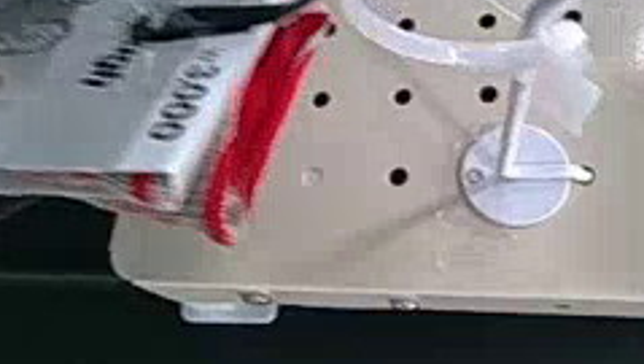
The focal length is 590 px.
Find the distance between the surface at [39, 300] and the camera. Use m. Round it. 0.28 m
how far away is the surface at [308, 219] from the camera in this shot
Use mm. 194 mm
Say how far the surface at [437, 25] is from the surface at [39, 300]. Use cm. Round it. 21 cm
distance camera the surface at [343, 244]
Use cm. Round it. 19 cm
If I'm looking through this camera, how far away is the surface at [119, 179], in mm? 91 mm
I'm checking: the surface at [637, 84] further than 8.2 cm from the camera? Yep
